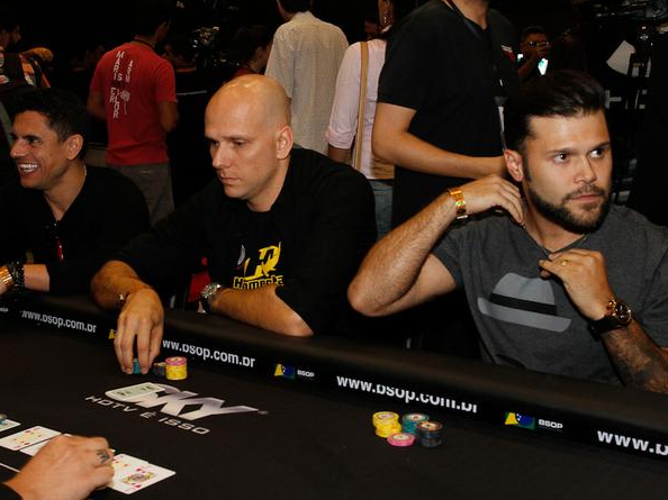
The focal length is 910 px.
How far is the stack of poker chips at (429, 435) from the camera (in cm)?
160.5
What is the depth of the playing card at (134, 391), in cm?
197.1
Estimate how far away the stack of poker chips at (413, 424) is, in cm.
165.5
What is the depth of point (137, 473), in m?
1.551
